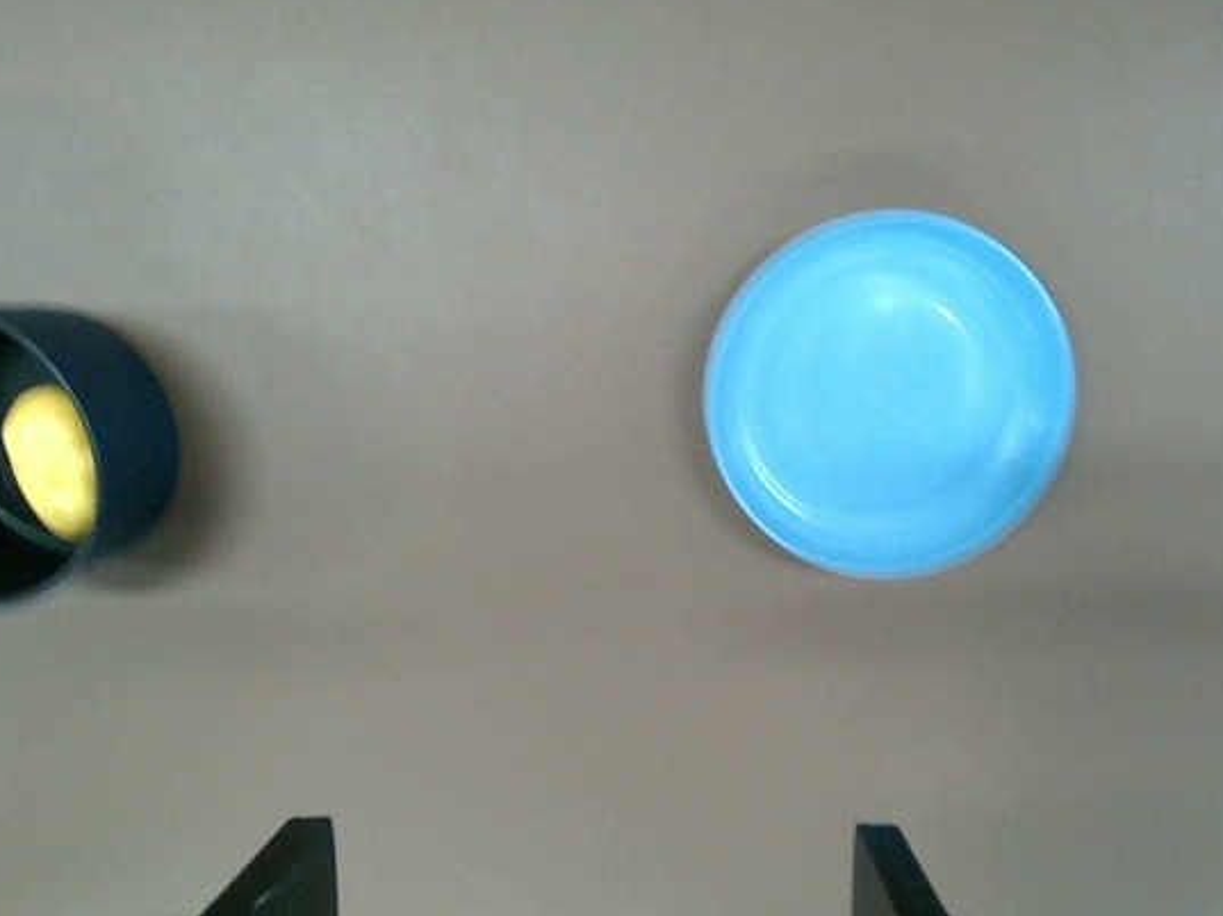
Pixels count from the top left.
### Quick one: is the plate @ 891,393 under 0.33 m wide?
yep

